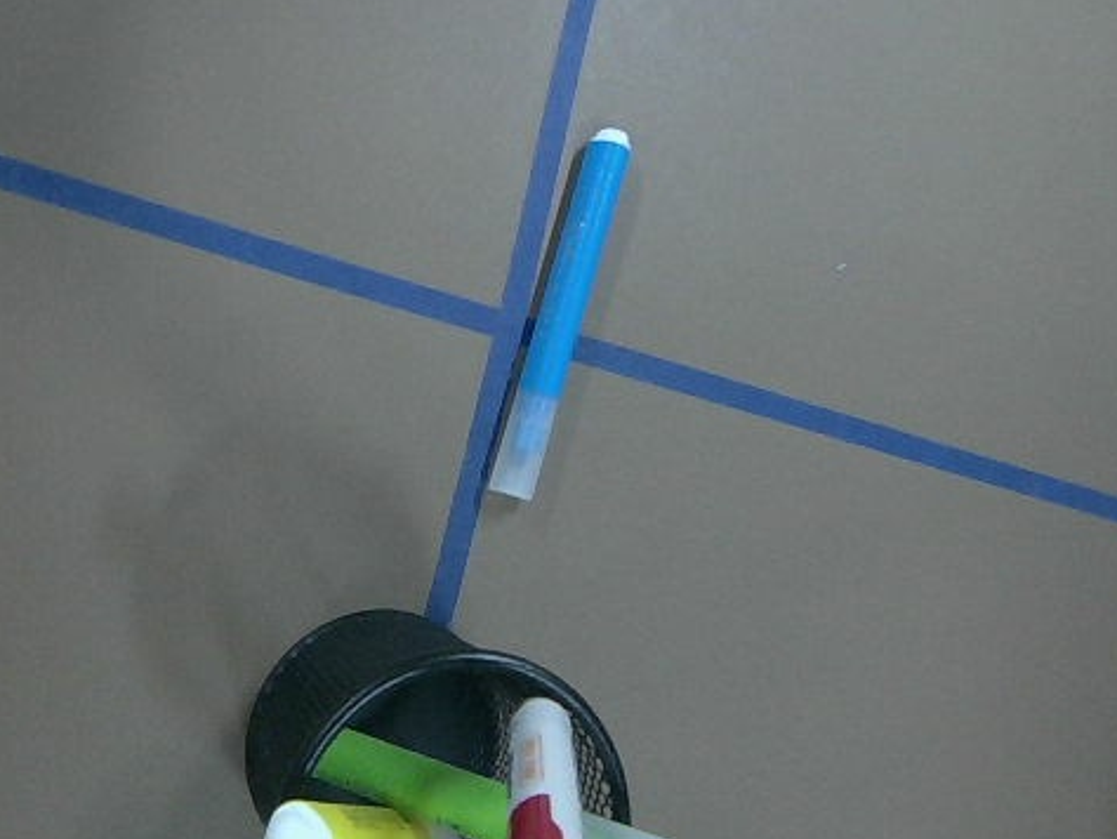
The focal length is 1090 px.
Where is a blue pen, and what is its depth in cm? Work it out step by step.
Position in the image: (529, 425)
Edge pixels: (509, 493), (613, 130)
Span in pixels = √((613 − 509)² + (493 − 130)²) = 378 px
Physical span ≈ 13.2 cm
Depth = focal length × physical span ÷ span in pixels = 1090 × 13.2 ÷ 378 = 38.1 cm
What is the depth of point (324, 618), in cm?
35.4
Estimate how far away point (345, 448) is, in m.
0.361
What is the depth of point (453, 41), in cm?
38.6
